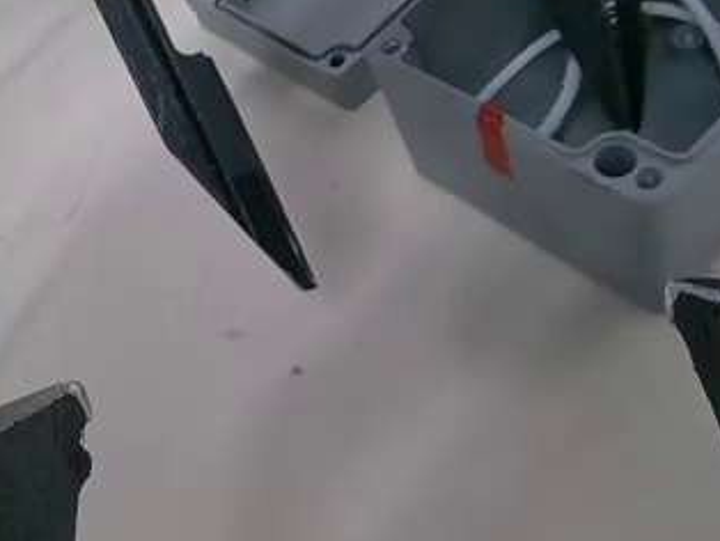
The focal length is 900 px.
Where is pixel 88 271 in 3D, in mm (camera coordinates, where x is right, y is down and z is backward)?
(-70, 0, -227)

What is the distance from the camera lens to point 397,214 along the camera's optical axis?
0.712ft

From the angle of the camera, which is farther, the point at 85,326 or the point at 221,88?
the point at 85,326

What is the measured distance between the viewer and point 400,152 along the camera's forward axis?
8.96 inches

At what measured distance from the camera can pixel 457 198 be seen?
216 mm

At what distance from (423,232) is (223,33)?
0.098 m

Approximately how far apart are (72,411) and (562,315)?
0.402 feet

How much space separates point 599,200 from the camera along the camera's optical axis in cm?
16.7

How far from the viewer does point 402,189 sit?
0.221 meters

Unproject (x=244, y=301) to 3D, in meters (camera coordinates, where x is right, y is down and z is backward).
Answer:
(-0.028, 0.007, -0.212)

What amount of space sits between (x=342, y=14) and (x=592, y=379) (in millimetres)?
129

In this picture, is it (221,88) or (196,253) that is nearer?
(221,88)

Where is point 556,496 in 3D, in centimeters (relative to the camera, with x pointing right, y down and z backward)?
(3.8, 4.4, -17.3)

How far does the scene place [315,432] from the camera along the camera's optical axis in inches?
7.48

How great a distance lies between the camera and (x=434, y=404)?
189 millimetres

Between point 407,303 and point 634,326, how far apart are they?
49 mm

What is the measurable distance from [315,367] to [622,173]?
77 mm

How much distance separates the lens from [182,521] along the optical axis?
0.184 meters

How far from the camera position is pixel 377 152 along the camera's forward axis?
9.03 inches
